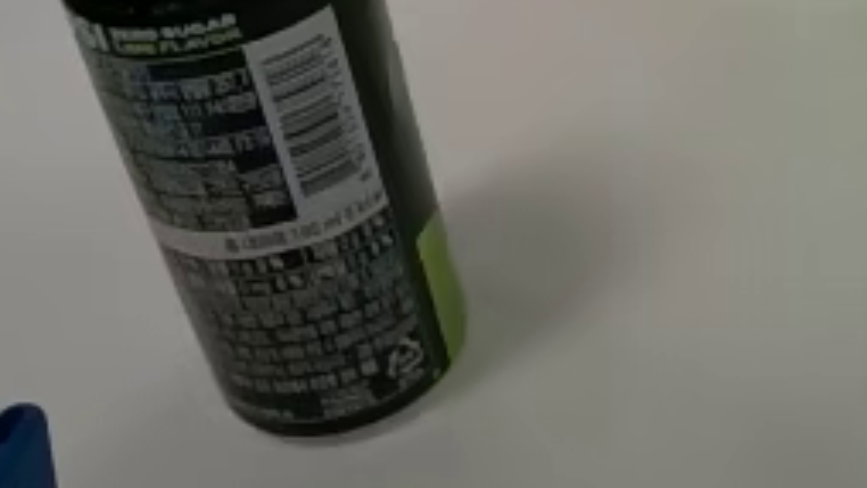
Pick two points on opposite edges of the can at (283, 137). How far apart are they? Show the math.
Physical span ≈ 5.0 cm
Edge pixels: (131, 178), (411, 103)
Apparent span = √((411 - 131)² + (178 - 103)²) = 290 px
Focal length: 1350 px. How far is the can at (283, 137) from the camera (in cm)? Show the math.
Distance from the camera = focal length · physical span / apparent span = 1350 · 5.0 / 290 = 23.3 cm
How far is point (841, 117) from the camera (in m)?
0.320
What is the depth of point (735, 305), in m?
0.271
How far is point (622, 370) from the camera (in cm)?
26.1
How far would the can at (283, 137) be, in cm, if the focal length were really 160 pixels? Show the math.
Distance from the camera = focal length · physical span / apparent span = 160 · 5.0 / 290 = 2.8 cm
